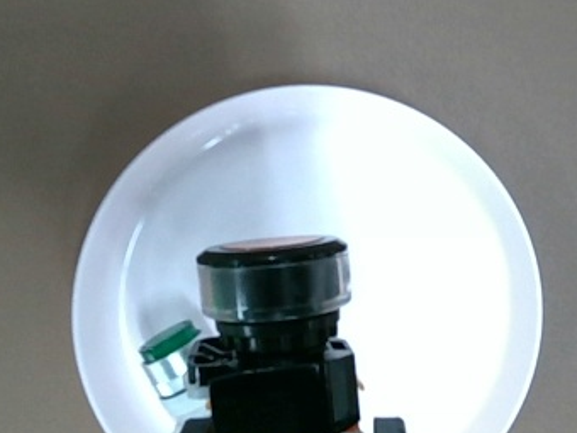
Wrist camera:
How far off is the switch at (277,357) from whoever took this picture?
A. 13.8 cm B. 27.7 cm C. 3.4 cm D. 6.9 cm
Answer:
A.
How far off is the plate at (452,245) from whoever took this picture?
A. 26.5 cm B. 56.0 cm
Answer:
A.
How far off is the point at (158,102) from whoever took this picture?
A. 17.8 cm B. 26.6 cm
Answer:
B.
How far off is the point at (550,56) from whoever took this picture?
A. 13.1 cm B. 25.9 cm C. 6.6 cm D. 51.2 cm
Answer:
B.
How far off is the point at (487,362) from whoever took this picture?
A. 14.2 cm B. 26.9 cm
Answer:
B.
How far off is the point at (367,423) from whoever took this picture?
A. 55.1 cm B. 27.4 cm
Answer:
B.
